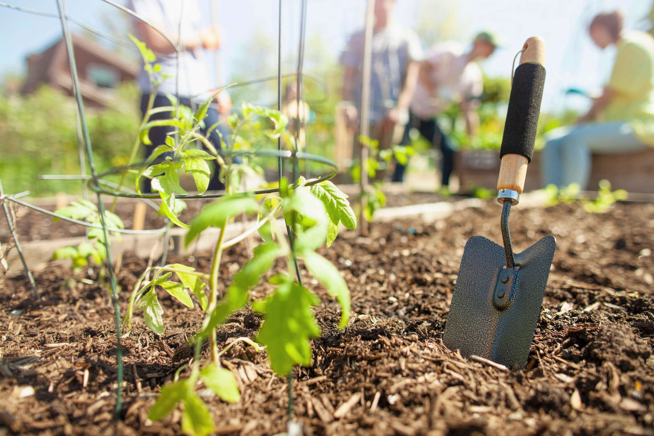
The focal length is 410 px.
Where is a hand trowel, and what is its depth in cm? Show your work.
Position in the image: (492, 265)
Edges: (490, 359), (534, 37)
Apparent span = √((534 − 490)² + (359 − 37)²) = 325 px
Physical span ≈ 28.9 cm
Depth = focal length × physical span ÷ apparent span = 410 × 28.9 ÷ 325 = 36.5 cm
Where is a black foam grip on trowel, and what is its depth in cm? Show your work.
Position in the image: (523, 110)
Edges: (515, 154), (532, 62)
Apparent span = √((532 − 515)² + (154 − 62)²) = 94 px
Physical span ≈ 8.3 cm
Depth = focal length × physical span ÷ apparent span = 410 × 8.3 ÷ 94 = 36.2 cm
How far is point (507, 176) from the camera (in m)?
0.36
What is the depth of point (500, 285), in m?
0.37
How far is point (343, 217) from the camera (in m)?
0.31
